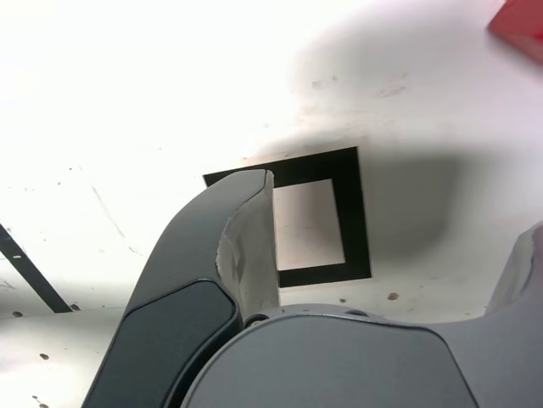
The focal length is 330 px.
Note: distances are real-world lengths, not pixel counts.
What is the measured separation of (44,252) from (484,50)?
32.3 centimetres

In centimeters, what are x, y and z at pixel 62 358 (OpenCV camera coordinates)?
(-21.8, 16.2, 34.7)

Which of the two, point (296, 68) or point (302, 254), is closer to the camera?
point (296, 68)

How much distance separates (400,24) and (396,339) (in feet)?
0.509

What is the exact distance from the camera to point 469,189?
0.200m

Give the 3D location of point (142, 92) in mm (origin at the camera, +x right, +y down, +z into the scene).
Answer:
(-72, -64, 187)

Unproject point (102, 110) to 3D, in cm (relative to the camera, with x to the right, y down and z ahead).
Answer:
(-9.9, -5.6, 19.4)

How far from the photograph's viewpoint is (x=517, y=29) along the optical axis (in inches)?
6.04

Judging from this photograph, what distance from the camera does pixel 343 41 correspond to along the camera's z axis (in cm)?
16.4

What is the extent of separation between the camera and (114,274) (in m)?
0.268

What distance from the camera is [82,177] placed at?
8.70 inches

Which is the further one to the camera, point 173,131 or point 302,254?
point 302,254

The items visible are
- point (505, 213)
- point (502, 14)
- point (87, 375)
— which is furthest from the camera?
point (87, 375)

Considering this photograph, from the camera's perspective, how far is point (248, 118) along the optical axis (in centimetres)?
19.0

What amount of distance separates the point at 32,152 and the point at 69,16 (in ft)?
0.304

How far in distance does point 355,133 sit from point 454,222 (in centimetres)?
9.2

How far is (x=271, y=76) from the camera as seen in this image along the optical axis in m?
0.176

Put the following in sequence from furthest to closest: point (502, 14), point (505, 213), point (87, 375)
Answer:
point (87, 375)
point (505, 213)
point (502, 14)

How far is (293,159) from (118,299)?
0.201m

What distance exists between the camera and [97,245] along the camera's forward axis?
0.831 ft

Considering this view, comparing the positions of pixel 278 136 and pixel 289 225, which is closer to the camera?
pixel 278 136

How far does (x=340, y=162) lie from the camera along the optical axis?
0.199 metres

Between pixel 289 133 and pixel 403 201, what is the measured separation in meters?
0.085
